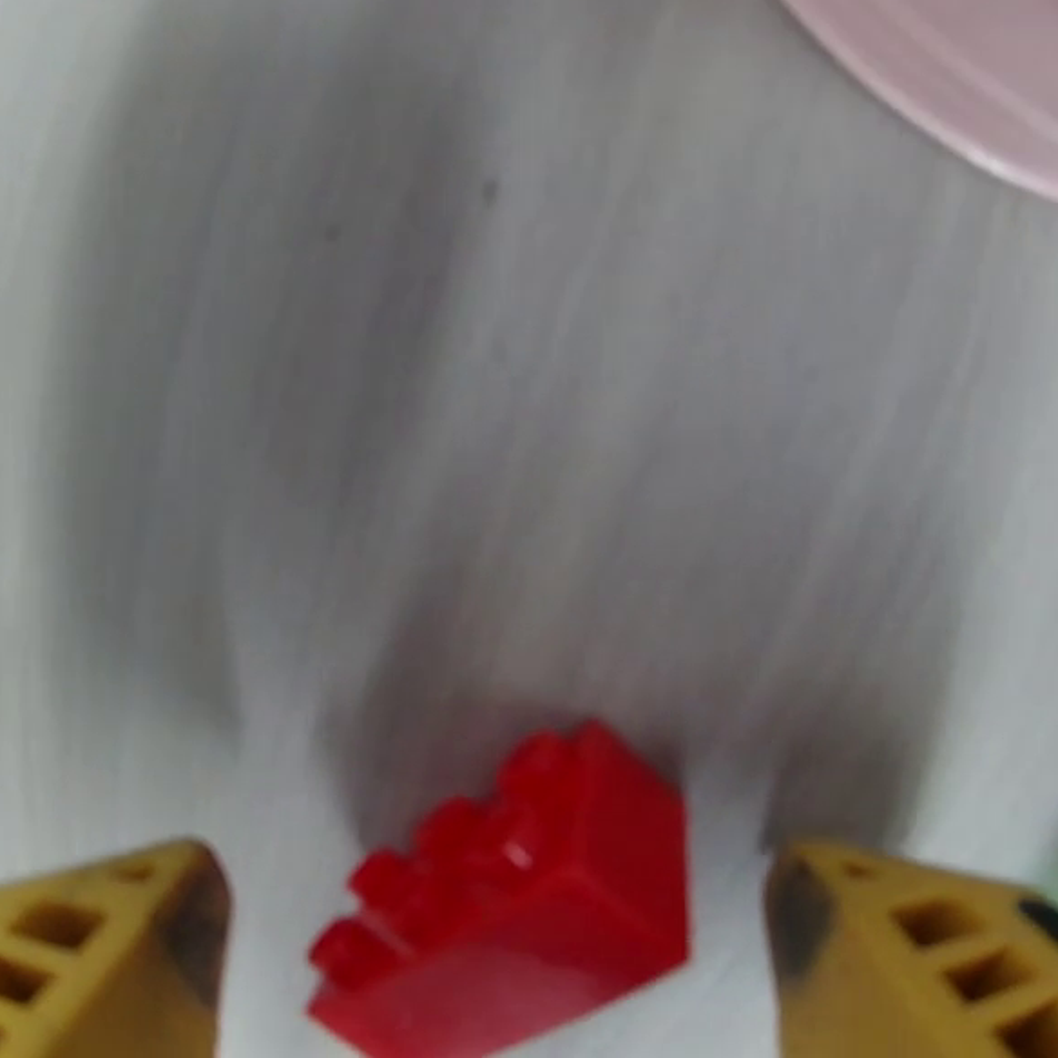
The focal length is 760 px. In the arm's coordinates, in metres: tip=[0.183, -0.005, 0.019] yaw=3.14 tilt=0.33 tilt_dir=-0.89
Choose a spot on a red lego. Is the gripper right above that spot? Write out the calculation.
Red lego: pixel (533, 903)
Spot straight below the gripper: (520, 888)
Offset right in the image ~ 0.005 m
Offset up in the image ~ 0.016 m
Image right, in the arm's axes = (cos(yaw), sin(yaw)) = (cos(3.14), sin(3.14)) = (-1.000, 0.002)
Image up, in the arm's axes = (-sin(yaw), cos(yaw)) = (-0.002, -1.000)
Move = offset right * image right + offset up * image up = 0.005 * (-1.000, 0.002) + 0.016 * (-0.002, -1.000) = (-0.005, -0.016) m
Target = tip + move = (0.183, -0.005) + (-0.005, -0.016) = (0.178, -0.021) m
Distance to move = sqrt((-0.005)**2 + (-0.016)**2) = 0.017 m
Lined up (within 0.02 m)? 0.017 < 0.02, so yes
